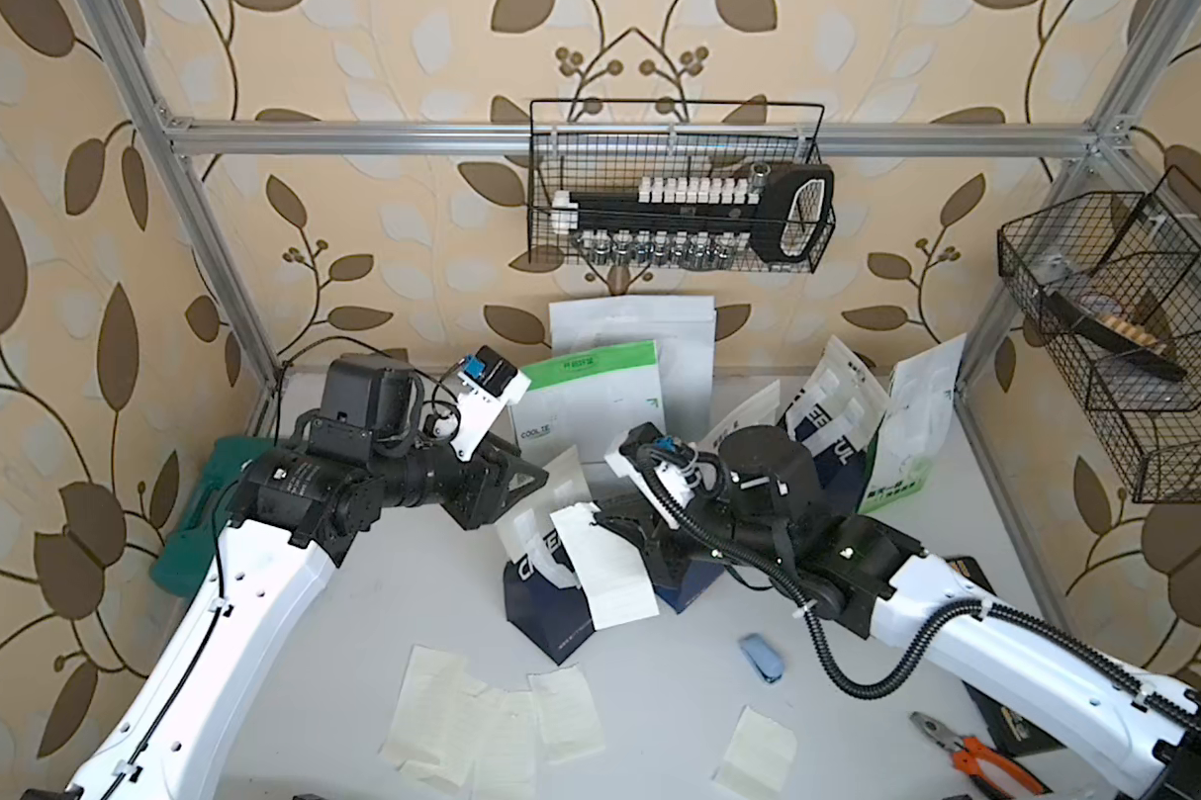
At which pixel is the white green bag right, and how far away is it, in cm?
(914, 428), 93.5 cm
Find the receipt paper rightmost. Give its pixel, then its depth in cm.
(756, 764), 84.2 cm
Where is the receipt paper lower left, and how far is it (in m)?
(504, 776), 0.829 m
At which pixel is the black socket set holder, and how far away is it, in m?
(780, 213), 0.850 m
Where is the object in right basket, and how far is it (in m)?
(1105, 321), 0.760 m
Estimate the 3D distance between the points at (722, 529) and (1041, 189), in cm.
77.0
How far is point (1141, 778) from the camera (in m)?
0.423
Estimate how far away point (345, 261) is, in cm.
110.3
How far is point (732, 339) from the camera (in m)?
1.214
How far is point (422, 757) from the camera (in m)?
0.836
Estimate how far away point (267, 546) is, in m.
0.467
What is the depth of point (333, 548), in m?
0.497
